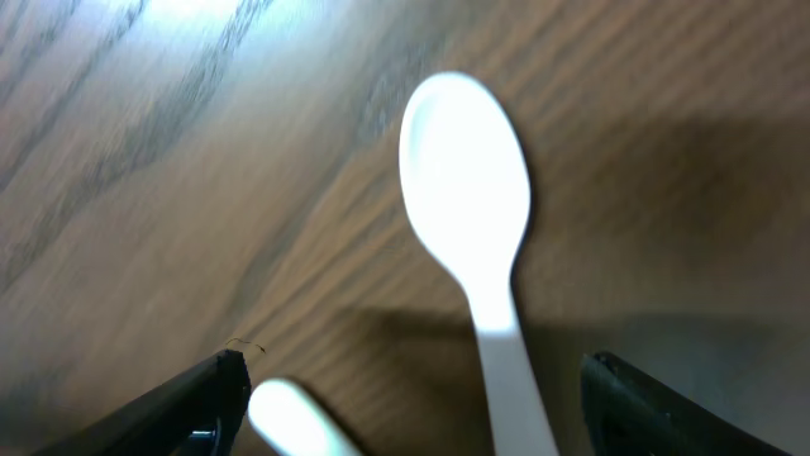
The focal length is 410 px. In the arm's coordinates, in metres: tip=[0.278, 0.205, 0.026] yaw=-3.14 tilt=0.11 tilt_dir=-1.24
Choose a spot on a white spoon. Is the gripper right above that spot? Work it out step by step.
White spoon: pixel (462, 166)
Spot straight below the gripper: (410, 291)
Gap right in the picture ≈ 0.014 m
Gap up in the picture ≈ 0.041 m
Picture right, in the arm's axes = (cos(yaw), sin(yaw)) = (cos(-3.14), sin(-3.14)) = (-1.000, -0.002)
Picture up, in the arm's axes = (-sin(yaw), cos(yaw)) = (0.002, -1.000)
Move = gap right × picture right + gap up × picture up = 0.014 × (-1.000, -0.002) + 0.041 × (0.002, -1.000) = (-0.014, -0.041) m
Target = tip + move = (0.278, 0.205) + (-0.014, -0.041) = (0.264, 0.164) m
Length of the move = √((-0.014)² + (-0.041)²) = 0.043 m
Lined up (within 0.02 m)? 0.043 ≥ 0.02, so no
